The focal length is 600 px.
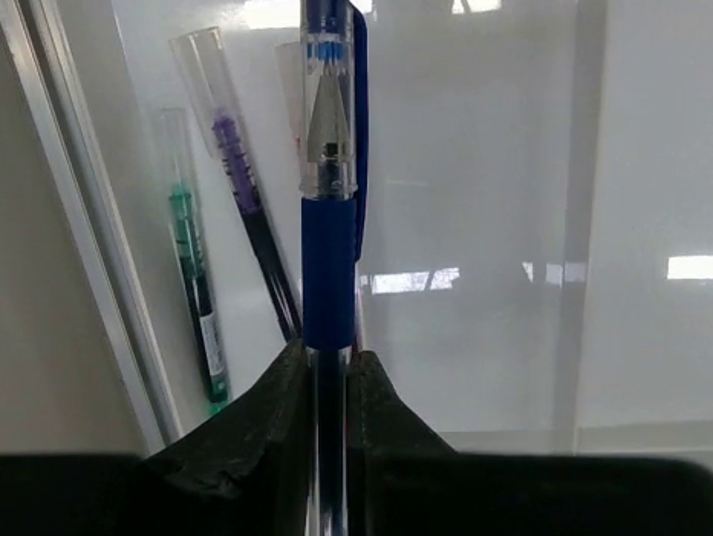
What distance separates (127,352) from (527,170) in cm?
19.4

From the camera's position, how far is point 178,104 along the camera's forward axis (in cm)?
21.9

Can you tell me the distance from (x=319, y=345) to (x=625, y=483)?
10.1 centimetres

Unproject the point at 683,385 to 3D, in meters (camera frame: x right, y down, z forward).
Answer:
(0.142, 0.051, 0.258)

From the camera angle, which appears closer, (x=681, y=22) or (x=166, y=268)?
(x=681, y=22)

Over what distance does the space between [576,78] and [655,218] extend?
2.45 inches

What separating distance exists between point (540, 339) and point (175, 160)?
0.16m

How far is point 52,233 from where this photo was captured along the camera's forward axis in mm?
256

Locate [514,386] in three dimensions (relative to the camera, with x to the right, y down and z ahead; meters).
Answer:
(0.070, 0.052, 0.263)

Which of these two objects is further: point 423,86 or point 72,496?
point 423,86

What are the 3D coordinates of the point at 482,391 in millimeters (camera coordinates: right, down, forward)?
(56, 55, 266)

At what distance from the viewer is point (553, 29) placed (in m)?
0.20

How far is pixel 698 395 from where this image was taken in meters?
0.26

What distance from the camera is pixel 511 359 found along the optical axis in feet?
0.84

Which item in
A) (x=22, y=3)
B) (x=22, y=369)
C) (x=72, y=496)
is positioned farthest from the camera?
(x=22, y=369)

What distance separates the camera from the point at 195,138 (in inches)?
8.76

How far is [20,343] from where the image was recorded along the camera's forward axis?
0.25 metres

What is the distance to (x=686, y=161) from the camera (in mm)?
217

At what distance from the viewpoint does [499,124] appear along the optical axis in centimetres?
21.6

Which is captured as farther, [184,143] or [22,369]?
[22,369]

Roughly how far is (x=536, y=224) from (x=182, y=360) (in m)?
0.15

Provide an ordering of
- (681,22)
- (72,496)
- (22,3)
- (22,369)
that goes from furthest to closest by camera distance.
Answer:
1. (22,369)
2. (22,3)
3. (681,22)
4. (72,496)

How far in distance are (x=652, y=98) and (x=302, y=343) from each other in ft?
0.50
